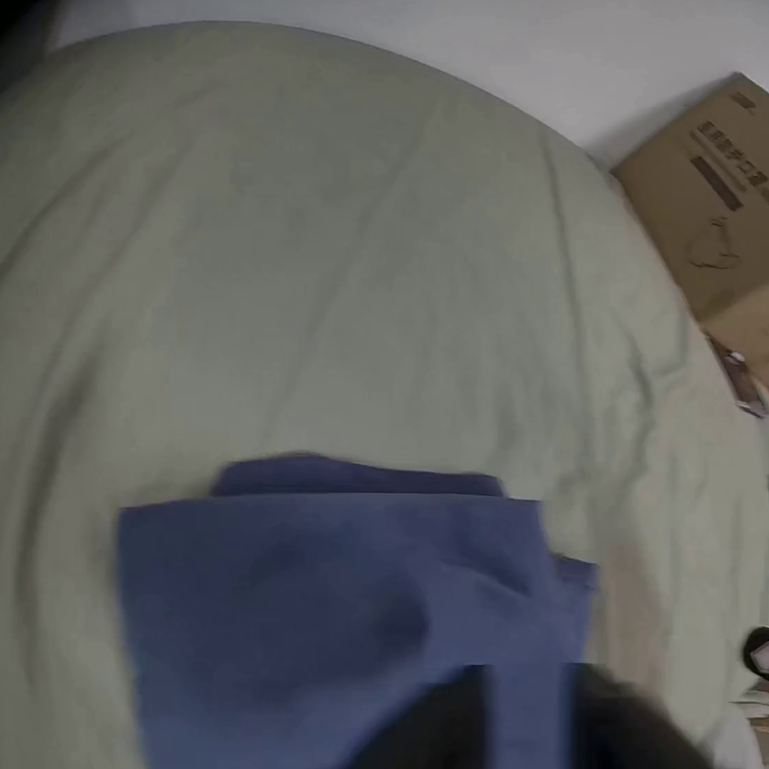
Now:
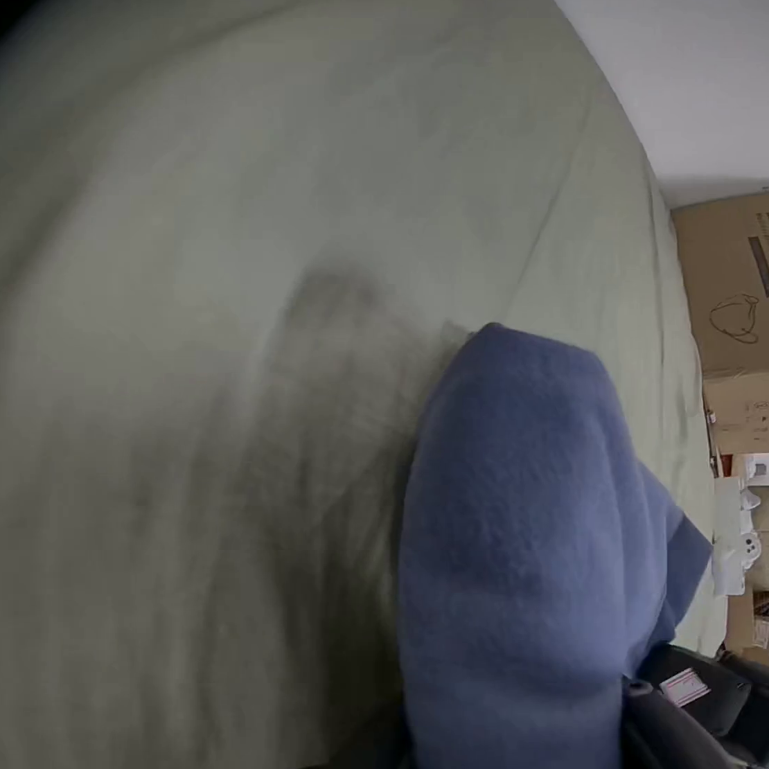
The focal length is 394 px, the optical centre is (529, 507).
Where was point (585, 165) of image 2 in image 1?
[399, 209]
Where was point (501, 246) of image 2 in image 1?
[259, 373]
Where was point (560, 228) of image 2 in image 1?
[346, 302]
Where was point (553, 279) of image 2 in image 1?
[333, 359]
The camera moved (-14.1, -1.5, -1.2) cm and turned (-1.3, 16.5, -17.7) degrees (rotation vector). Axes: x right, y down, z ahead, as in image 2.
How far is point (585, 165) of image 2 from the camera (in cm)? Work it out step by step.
Same point in image 1: (399, 209)
Lens distortion: too large to triangulate
Depth by eye ≈ 23.8 cm
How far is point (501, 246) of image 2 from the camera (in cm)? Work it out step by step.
Same point in image 1: (259, 373)
Lens distortion: too large to triangulate
Depth by eye ≈ 13.3 cm
